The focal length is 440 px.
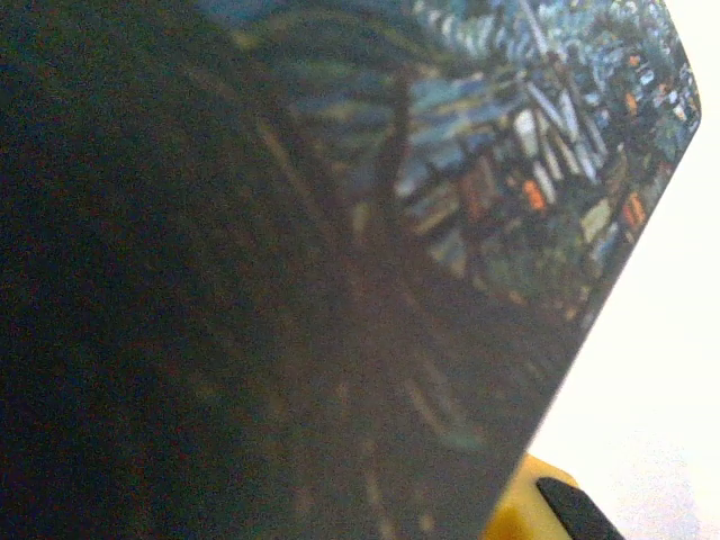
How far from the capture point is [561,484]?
63 millimetres

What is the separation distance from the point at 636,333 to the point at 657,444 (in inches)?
2.20

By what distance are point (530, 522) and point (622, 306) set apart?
21.3 centimetres

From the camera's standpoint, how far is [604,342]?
0.21 metres

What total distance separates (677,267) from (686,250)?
36 millimetres

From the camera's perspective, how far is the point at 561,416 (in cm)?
17.2

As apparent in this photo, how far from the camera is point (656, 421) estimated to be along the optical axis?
225mm

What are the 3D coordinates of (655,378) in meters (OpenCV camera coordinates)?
(0.159, 0.060, 0.237)

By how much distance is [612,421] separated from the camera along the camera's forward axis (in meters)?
0.20

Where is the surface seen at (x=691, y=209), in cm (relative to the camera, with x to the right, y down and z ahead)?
(27.7, -4.8, 36.7)

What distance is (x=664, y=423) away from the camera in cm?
23.0

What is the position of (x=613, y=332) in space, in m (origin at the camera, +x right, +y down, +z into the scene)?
(0.125, 0.032, 0.218)

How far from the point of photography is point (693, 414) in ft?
0.85

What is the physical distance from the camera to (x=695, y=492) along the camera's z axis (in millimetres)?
235

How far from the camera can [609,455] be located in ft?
0.61
